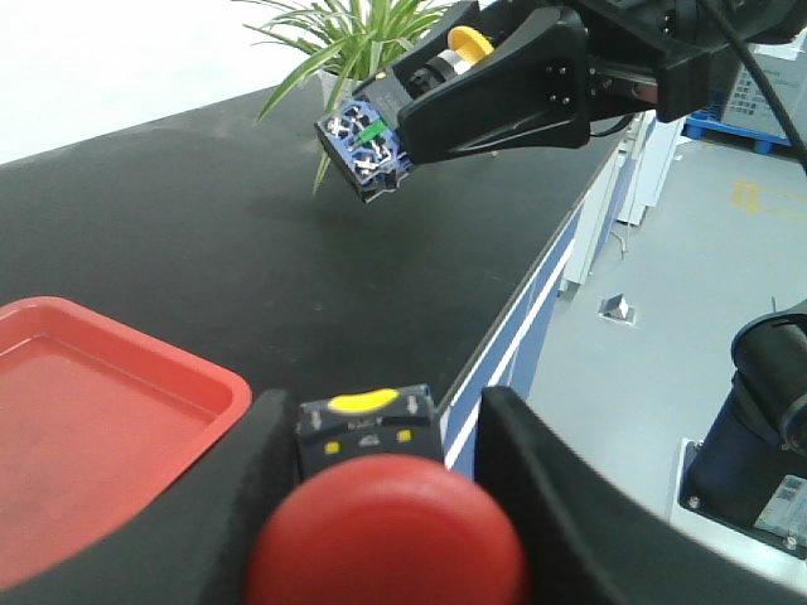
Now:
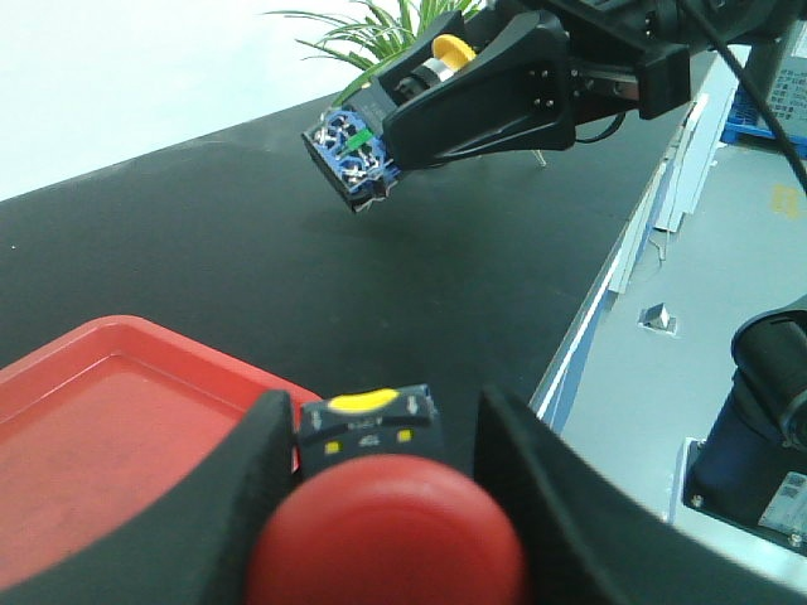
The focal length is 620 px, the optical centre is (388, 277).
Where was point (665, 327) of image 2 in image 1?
[624, 317]
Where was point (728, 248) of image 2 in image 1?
[688, 241]
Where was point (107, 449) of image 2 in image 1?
[24, 429]
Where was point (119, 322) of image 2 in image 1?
[44, 303]
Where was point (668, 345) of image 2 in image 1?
[627, 336]
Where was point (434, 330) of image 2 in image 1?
[368, 314]
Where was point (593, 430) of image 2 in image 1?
[550, 417]
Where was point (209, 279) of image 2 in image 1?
[145, 262]
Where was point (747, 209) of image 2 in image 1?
[708, 203]
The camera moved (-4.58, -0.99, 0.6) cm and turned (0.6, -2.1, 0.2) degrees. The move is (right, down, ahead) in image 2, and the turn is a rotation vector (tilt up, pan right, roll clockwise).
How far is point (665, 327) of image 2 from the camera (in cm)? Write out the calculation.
Match in image 1: (624, 317)
Lens distortion: small
Corrected for the turn = (624, 317) rotated by (-0.6, 2.1, -0.2) degrees = (651, 323)
Shift in x = 651 - 665 = -14 px
Pixels from centre = 651 - 388 = 263 px
Depth = (focal length × move right - pixels from centre × move ahead) / shift = (620 × (-4.58) - 263 × 0.6) / (-14) = (-2839.6 - 157.8) / (-14) = -2997.4 / (-14) = 214.1 cm
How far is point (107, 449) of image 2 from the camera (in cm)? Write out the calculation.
Match in image 1: (24, 429)
Lens distortion: small
Corrected for the turn = (24, 429) rotated by (-0.6, 2.1, -0.2) degrees = (54, 434)
Shift in x = 54 - 107 = -53 px
Pixels from centre = 54 - 388 = -334 px
Depth = (focal length × move right - pixels from centre × move ahead) / shift = (620 × (-4.58) - (-334) × 0.6) / (-53) = (-2839.6 - (-200.4)) / (-53) = -2639.2 / (-53) = 49.8 cm
